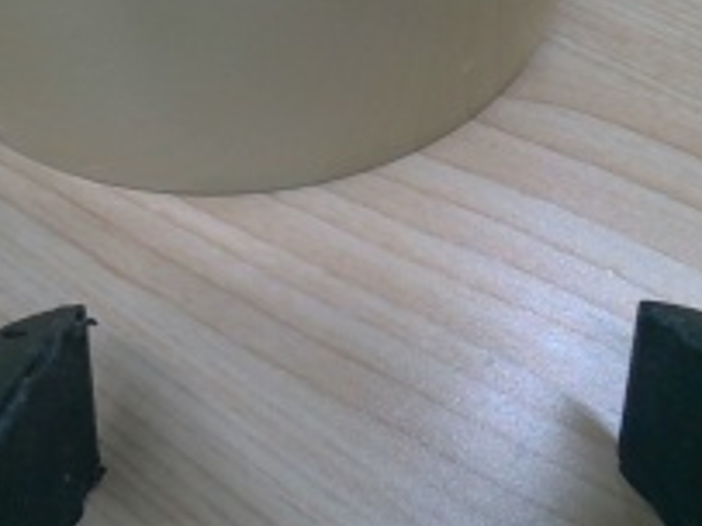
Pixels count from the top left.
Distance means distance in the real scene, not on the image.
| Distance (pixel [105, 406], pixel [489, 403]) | 0.055 m |
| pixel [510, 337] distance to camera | 0.114 m |
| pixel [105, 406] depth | 0.104 m |
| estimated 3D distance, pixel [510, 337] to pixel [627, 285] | 0.021 m |
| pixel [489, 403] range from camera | 0.108 m |
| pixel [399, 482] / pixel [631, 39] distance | 0.099 m |
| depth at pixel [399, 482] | 0.101 m |
